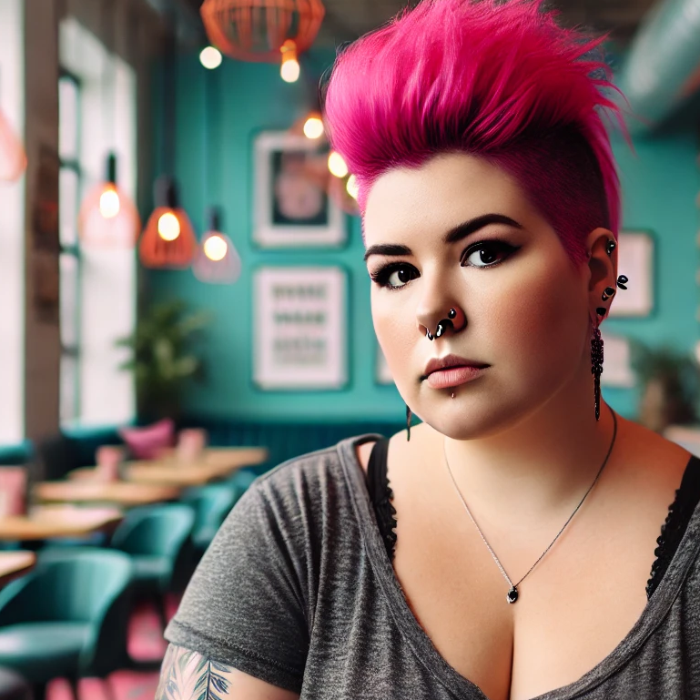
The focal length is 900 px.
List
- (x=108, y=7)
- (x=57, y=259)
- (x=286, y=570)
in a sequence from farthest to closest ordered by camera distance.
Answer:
(x=108, y=7)
(x=57, y=259)
(x=286, y=570)

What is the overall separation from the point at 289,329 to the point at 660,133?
11.6 feet

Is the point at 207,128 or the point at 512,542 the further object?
the point at 207,128

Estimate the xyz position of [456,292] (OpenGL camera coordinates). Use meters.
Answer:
(0.09, 0.05, -0.80)

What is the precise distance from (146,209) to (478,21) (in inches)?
283

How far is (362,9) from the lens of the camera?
7266 millimetres

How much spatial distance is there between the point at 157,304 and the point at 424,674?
7.06 metres

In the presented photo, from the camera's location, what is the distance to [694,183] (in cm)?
753

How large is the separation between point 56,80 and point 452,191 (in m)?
5.52

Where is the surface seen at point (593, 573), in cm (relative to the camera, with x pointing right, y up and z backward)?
(24, -22, -88)

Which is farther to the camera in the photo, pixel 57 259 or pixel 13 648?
pixel 57 259

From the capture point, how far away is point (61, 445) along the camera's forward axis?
18.9ft

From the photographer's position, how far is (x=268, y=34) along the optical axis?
3.08 m

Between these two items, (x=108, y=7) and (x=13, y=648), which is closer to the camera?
(x=13, y=648)

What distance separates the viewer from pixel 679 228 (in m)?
7.55

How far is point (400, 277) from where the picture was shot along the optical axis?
0.85 m

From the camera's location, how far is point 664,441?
3.27 feet

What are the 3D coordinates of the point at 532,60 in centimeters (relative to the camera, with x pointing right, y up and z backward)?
(17, 27, -83)

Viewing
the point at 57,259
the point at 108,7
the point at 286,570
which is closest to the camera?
the point at 286,570

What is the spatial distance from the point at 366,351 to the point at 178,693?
690 centimetres

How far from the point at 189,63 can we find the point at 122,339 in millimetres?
2616

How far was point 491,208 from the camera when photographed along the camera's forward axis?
81 cm

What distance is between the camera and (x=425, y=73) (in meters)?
0.83
